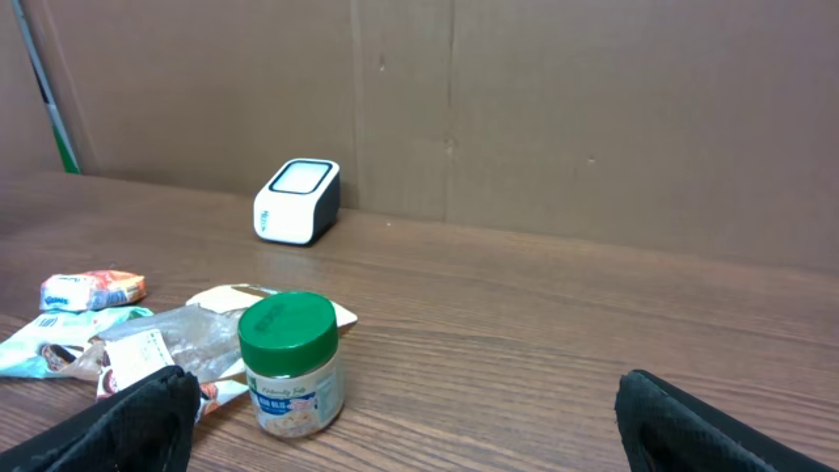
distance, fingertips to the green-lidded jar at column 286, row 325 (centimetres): 21.0
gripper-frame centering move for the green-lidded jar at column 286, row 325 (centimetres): left 8.8, down 10.3
